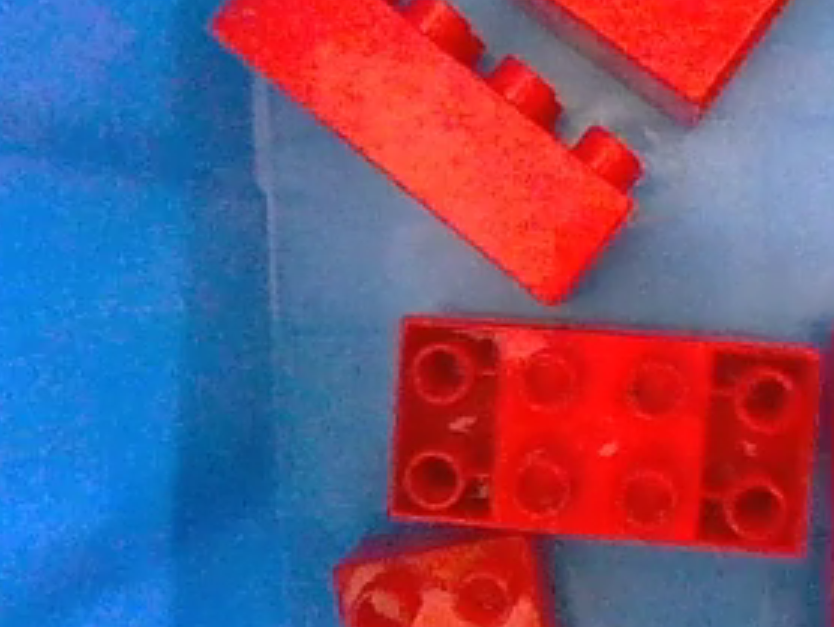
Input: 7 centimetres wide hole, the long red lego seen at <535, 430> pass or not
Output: yes
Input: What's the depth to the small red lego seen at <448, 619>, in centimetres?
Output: 17.8 centimetres
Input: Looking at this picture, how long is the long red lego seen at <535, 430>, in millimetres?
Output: 61 millimetres
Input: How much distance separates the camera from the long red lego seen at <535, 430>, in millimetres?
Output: 171 millimetres
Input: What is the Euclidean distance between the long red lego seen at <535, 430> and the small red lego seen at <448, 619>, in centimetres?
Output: 3.3 centimetres
